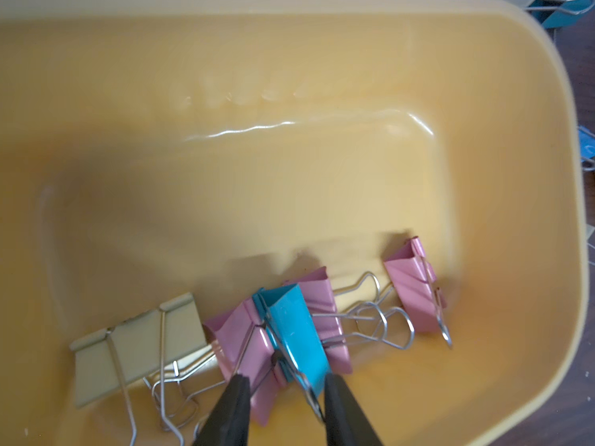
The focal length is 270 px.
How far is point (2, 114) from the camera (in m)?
0.075
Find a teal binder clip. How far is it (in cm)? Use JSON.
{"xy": [281, 305], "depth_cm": 12.8}
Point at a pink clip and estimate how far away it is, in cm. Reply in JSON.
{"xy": [236, 327], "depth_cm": 12.8}
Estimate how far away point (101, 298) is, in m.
0.122
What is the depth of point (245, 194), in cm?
14.2
